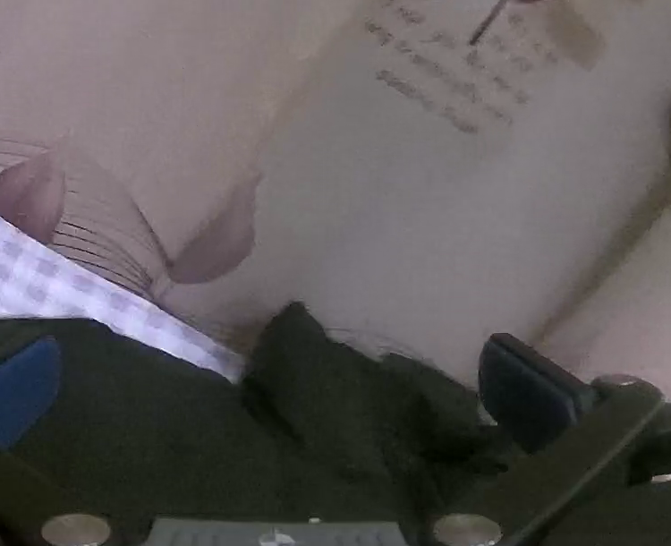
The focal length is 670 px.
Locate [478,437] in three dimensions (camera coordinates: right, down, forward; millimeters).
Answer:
(99, 115, 444)

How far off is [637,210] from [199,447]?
0.324m

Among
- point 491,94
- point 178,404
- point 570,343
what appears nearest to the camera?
point 178,404

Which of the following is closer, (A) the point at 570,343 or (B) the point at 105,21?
(B) the point at 105,21

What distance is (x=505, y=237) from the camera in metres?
0.432

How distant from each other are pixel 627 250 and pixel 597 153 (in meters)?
0.081

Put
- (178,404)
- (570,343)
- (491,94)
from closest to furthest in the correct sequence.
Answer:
(178,404), (491,94), (570,343)

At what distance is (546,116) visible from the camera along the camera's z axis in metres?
0.390

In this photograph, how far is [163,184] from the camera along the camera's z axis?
42.0 cm

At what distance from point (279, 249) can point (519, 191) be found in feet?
0.522

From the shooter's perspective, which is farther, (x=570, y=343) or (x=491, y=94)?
(x=570, y=343)

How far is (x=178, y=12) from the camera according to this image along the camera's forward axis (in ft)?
1.232

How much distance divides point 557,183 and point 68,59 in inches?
12.88

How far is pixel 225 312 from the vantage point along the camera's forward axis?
1.467ft

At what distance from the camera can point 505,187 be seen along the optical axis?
414 millimetres

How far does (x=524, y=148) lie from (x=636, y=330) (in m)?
0.177

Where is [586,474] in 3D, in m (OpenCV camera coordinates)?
(0.031, 0.026, 0.076)

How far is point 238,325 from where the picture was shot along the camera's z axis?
1.481ft

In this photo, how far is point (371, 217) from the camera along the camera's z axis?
1.366 feet

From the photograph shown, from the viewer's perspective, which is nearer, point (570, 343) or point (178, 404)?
point (178, 404)

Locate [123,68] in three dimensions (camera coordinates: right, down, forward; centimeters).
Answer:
(-13.3, -12.7, 38.8)

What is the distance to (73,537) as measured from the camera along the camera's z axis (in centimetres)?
6.3

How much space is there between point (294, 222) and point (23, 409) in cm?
31.0
